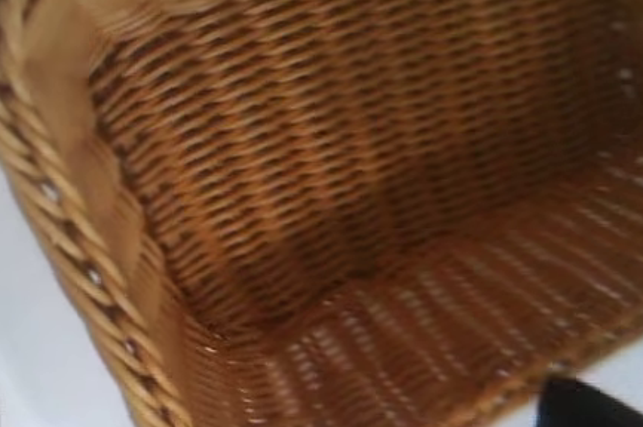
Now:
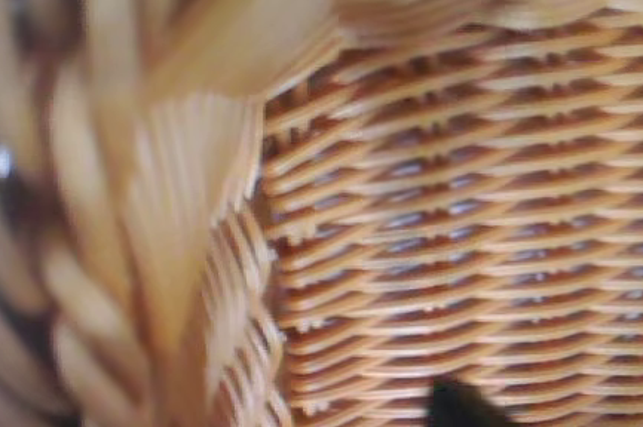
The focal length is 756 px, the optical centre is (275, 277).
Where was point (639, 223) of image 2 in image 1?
[304, 92]
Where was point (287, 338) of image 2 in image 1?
[143, 206]
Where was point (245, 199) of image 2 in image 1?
[93, 129]
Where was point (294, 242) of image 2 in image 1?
[126, 147]
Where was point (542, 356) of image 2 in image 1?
[283, 178]
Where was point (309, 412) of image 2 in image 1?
[169, 245]
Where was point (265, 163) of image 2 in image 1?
[96, 109]
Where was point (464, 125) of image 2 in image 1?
[191, 64]
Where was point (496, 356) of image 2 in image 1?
[259, 186]
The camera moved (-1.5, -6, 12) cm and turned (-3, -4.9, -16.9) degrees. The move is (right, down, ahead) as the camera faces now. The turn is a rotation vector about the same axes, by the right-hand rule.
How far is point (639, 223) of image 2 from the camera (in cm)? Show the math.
Same point in image 1: (304, 92)
Lens distortion: small
Corrected for the turn = (304, 92) rotated by (3, 4.9, 16.9) degrees = (429, 74)
Parallax in x = 429 - 639 = -210 px
Pixels from centre = 429 - 275 = 154 px
Depth = (focal length * move right - pixels from centre * move ahead) / parallax = (756 * (-1.5) - 154 * 12) / (-210) = (-1134 - 1848) / (-210) = -2982 / (-210) = 14.2 cm
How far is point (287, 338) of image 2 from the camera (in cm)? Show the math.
Same point in image 1: (143, 206)
Lens distortion: small
Corrected for the turn = (143, 206) rotated by (3, 4.9, 16.9) degrees = (239, 141)
Parallax in y = 141 - 338 = -197 px
Pixels from centre = 141 - 277 = -136 px
Depth = (focal length * move down - pixels from centre * move ahead) / parallax = (756 * (-6) - (-136) * 12) / (-197) = (-4536 - (-1632)) / (-197) = -2904 / (-197) = 14.7 cm
